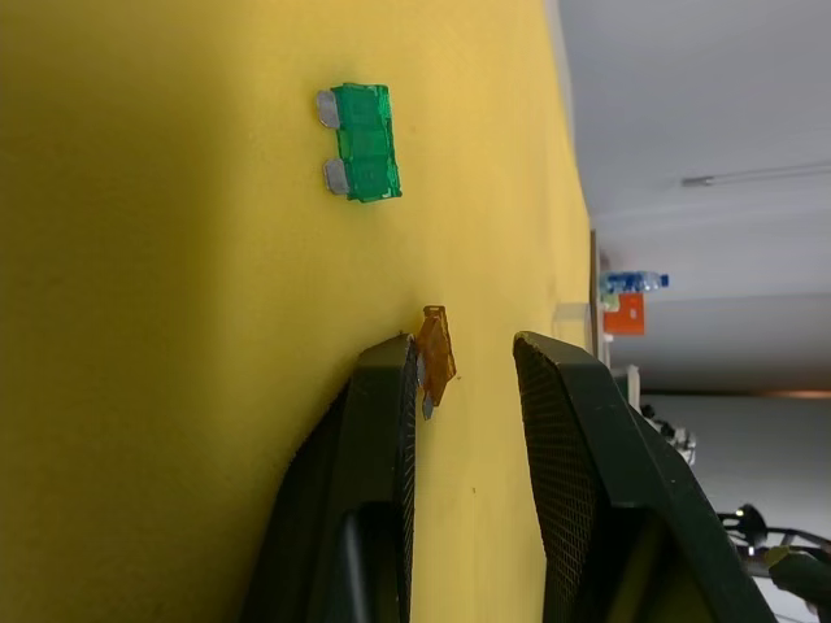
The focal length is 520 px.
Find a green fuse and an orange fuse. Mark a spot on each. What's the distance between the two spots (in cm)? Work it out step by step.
Green fuse: pixel (359, 142), depth ≈ 9.1 cm
Orange fuse: pixel (436, 356), depth ≈ 10.7 cm
Offset in the image plane ≈ 4.2 cm
Depth offset = 10.7 - 9.1 = 1.6 cm
Straight-line distance = sqrt(offset in the image plane^2 + depth offset^2) = sqrt(4.2^2 + 1.6^2) = 4.5 cm
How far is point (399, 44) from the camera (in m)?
0.11
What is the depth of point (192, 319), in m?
0.06
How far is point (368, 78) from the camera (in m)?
0.10
